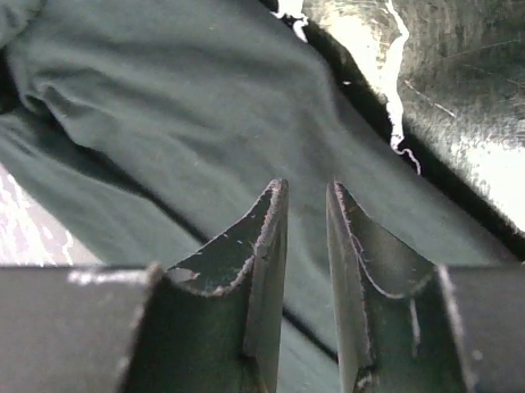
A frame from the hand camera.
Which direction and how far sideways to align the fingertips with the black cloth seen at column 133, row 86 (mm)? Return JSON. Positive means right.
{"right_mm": -94}

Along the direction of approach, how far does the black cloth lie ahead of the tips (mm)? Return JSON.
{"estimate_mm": 93}

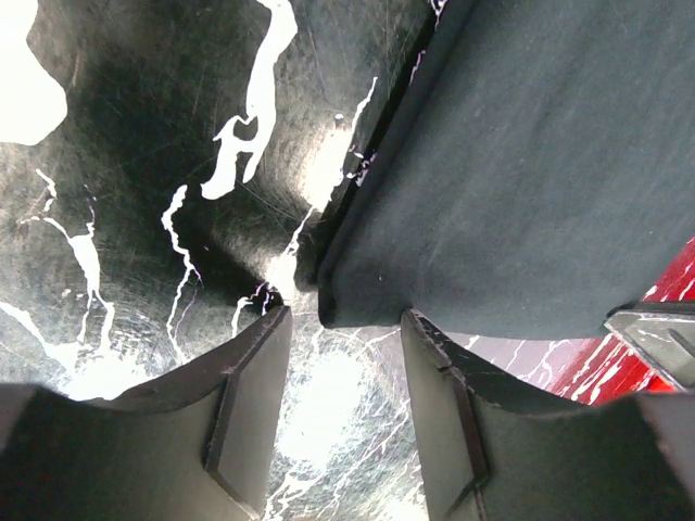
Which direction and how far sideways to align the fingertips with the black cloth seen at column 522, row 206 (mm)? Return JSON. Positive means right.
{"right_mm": 78}

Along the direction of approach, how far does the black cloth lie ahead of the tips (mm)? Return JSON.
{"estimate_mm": 58}

